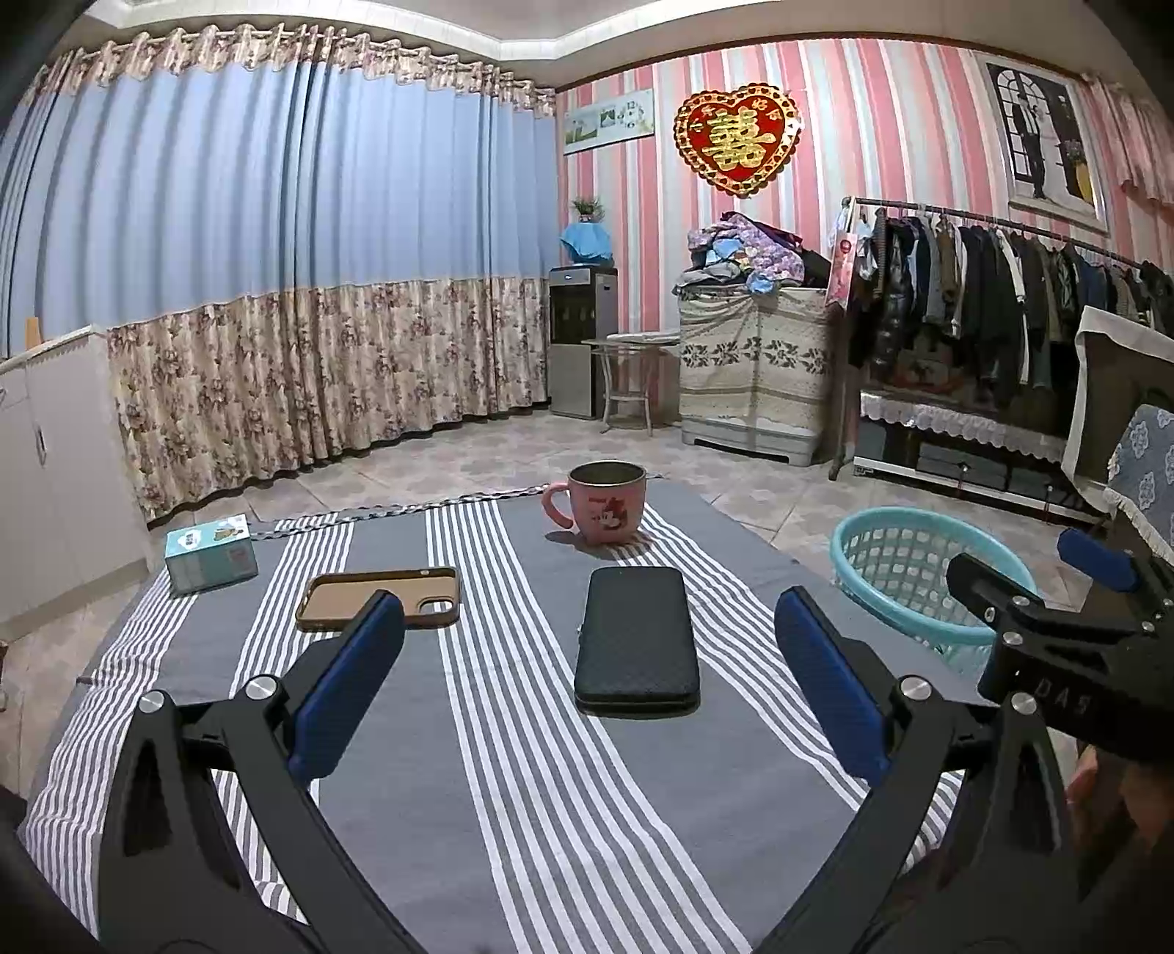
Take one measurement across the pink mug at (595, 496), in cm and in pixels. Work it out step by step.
Actual size ≈ 9.2 cm
Edges: (595, 461), (595, 546)
Apparent size = 546 − 461 = 85 px
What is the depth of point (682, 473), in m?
2.005
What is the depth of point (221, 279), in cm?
147.9
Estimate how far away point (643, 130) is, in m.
2.425
